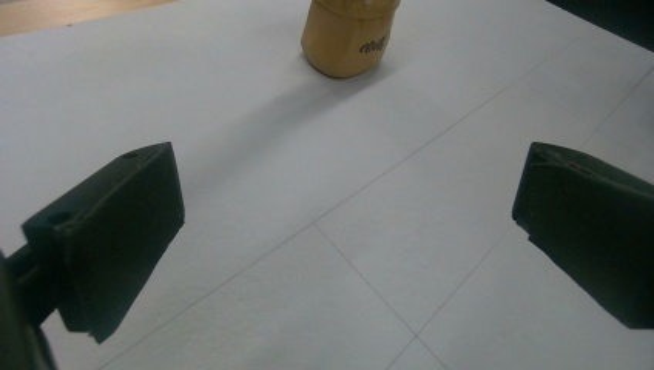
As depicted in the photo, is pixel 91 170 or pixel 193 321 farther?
pixel 91 170

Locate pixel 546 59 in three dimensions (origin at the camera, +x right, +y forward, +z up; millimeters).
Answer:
(270, 408, 155)

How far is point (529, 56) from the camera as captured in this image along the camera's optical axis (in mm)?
405

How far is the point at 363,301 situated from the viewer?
19.9 cm

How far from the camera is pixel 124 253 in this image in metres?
0.07

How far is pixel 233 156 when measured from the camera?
0.813 feet

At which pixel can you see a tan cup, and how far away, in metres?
[349, 39], 0.286 metres

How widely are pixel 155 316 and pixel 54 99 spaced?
194 millimetres

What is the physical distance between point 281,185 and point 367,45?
0.505 ft

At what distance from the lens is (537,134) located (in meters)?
0.32

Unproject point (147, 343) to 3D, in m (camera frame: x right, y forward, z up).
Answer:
(-0.091, 0.168, -0.080)

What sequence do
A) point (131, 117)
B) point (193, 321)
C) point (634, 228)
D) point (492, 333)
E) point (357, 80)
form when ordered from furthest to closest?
point (357, 80) → point (131, 117) → point (492, 333) → point (193, 321) → point (634, 228)

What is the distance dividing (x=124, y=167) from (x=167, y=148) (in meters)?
0.01

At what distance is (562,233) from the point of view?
2.82 inches

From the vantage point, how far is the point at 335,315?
19.1 cm

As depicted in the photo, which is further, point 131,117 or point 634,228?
point 131,117

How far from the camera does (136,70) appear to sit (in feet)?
0.94

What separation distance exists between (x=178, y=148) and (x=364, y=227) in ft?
0.48
